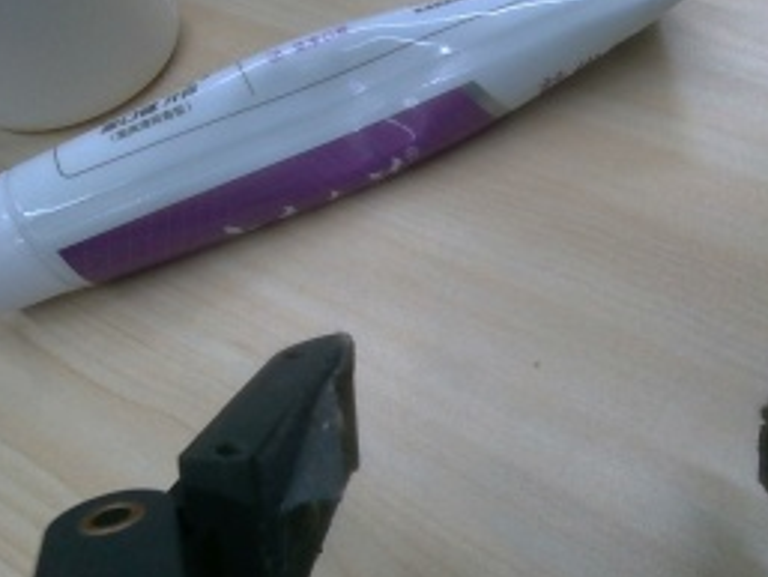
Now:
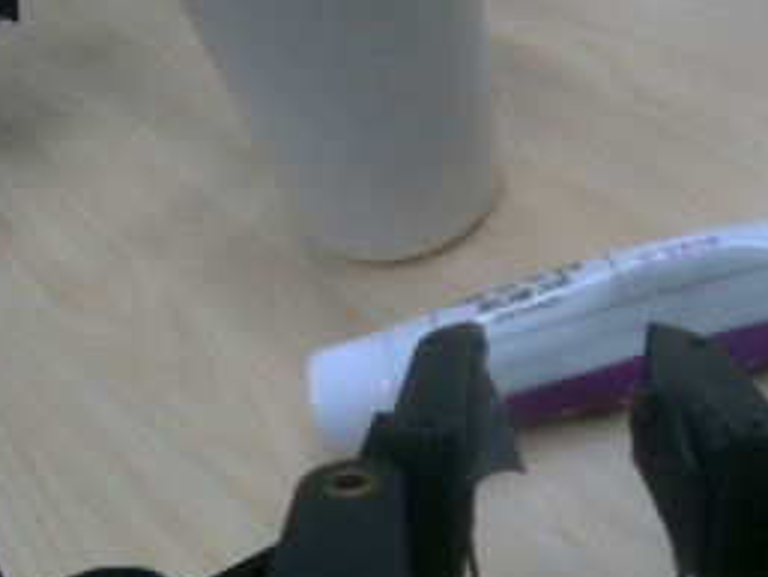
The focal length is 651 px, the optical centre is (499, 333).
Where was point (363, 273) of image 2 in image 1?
[37, 143]
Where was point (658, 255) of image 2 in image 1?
[287, 50]
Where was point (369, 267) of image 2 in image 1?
[43, 136]
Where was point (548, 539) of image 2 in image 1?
[220, 352]
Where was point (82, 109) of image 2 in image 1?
out of view
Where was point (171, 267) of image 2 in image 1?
out of view
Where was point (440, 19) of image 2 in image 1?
out of view
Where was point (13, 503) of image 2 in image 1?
out of view
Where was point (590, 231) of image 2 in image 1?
hidden
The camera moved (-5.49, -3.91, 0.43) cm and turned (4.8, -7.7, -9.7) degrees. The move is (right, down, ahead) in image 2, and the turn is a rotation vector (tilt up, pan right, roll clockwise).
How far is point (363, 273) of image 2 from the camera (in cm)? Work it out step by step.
Match in image 1: (37, 143)
Lens distortion: small
Corrected for the turn = (37, 143) rotated by (-4.8, 7.7, 9.7) degrees = (196, 152)
Shift in x = 196 − 363 = -167 px
Pixels from centre = 196 − 499 = -303 px
Depth = (focal length × move right − pixels from centre × move ahead) ÷ shift = (651 × (-5.49) − (-303) × 0.43) ÷ (-167) = (-3573.99 − (-130.29)) ÷ (-167) = -3443.7 ÷ (-167) = 20.6 cm
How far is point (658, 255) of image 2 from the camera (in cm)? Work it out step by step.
Match in image 1: (287, 50)
Lens distortion: small
Corrected for the turn = (287, 50) rotated by (-4.8, 7.7, 9.7) degrees = (428, 97)
Shift in x = 428 − 658 = -230 px
Pixels from centre = 428 − 499 = -71 px
Depth = (focal length × move right − pixels from centre × move ahead) ÷ shift = (651 × (-5.49) − (-71) × 0.43) ÷ (-230) = (-3573.99 − (-30.53)) ÷ (-230) = -3543.46 ÷ (-230) = 15.4 cm
